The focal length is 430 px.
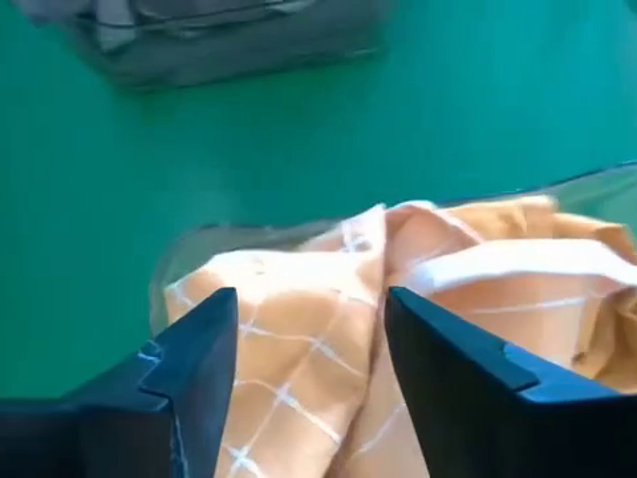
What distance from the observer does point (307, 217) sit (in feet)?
1.014

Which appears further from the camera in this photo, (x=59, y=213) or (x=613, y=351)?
(x=59, y=213)

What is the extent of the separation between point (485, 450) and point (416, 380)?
24 mm

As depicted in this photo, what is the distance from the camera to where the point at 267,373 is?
185 mm

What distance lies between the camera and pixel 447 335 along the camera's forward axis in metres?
0.081

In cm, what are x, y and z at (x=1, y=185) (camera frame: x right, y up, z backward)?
(-24.0, 4.1, -30.5)

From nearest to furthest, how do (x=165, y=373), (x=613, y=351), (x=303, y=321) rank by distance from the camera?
(x=165, y=373), (x=303, y=321), (x=613, y=351)

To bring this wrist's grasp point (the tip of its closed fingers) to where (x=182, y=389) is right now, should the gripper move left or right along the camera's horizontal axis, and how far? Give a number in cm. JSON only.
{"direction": "left", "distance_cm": 2.0}

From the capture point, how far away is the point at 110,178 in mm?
308

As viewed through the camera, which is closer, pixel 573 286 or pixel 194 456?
pixel 194 456

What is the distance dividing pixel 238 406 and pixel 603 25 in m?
0.377

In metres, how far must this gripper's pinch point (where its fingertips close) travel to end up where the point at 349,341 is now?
0.084

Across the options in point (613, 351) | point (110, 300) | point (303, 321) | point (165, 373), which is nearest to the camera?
point (165, 373)

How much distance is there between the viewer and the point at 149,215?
0.305 metres

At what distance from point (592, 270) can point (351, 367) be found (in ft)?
0.353

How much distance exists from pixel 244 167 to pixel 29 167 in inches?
6.50

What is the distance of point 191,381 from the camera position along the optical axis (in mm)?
62

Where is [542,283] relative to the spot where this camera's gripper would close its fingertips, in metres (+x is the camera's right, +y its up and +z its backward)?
(0.092, 0.000, -0.078)

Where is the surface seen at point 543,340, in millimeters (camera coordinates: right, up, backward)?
(96, -43, -193)

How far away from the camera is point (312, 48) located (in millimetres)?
303

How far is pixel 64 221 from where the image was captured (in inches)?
11.89

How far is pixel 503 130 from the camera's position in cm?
32.6

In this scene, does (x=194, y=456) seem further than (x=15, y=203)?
No

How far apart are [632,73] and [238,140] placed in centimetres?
29.6

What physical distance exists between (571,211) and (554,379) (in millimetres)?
291

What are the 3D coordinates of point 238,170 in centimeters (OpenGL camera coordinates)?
(-6.0, 5.0, -31.3)

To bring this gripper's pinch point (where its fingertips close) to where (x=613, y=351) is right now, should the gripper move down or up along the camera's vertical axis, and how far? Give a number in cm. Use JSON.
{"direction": "down", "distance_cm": 4.0}
